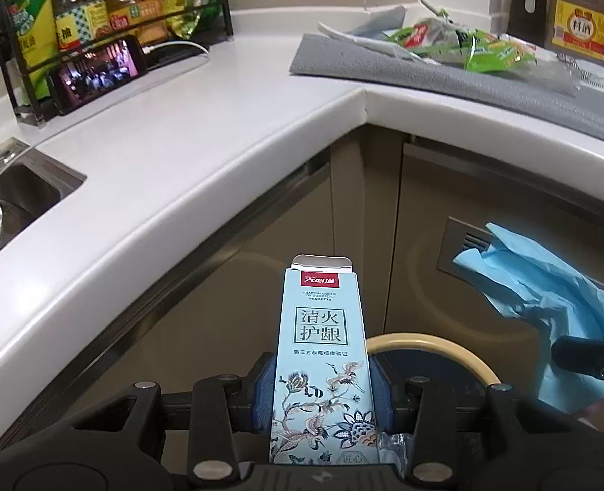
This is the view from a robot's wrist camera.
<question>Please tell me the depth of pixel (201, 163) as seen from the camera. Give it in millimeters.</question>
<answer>258 millimetres.</answer>
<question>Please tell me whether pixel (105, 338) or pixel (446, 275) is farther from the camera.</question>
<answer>Pixel (446, 275).</answer>
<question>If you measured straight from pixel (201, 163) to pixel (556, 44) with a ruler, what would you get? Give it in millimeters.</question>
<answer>713 millimetres.</answer>
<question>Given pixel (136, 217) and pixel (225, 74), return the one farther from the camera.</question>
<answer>Pixel (225, 74).</answer>
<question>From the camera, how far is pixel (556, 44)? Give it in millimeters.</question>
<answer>530 millimetres.</answer>
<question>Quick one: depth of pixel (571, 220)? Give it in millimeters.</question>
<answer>299 millimetres.</answer>
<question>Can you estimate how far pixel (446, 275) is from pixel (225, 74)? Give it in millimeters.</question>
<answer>386 millimetres.</answer>
